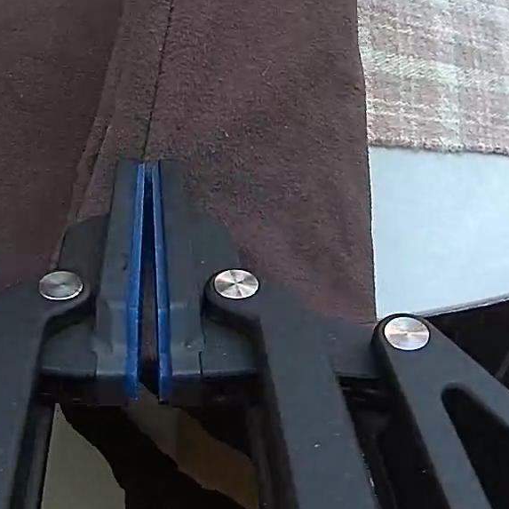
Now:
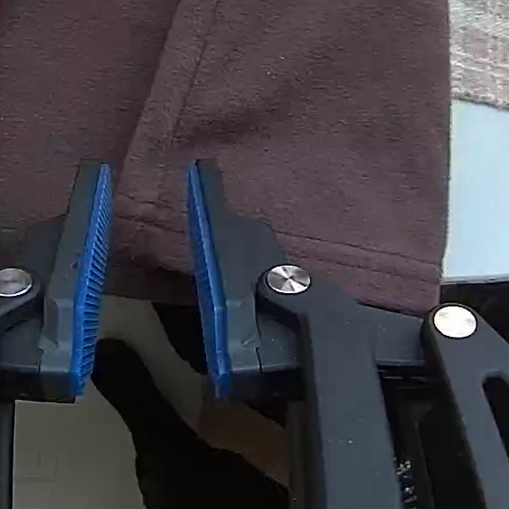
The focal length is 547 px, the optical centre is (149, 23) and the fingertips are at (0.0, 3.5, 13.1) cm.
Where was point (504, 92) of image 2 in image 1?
[420, 133]
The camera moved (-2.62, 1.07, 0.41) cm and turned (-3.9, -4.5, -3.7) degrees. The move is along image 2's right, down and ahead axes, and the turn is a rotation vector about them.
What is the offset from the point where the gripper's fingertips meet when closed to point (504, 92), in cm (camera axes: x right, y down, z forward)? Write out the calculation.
Match in image 1: (420, 133)
Lens distortion: too large to triangulate
Depth ~ 19.8 cm
Right of the camera ~ 15.2 cm
Down from the camera ~ 3.0 cm
From the fingertips = (right, down, depth) - fingertips = (15.2, 3.0, 19.8) - (0.0, 3.5, 13.1) = (15.2, -0.5, 6.7) cm
Would closing now pinch that exact spot? no
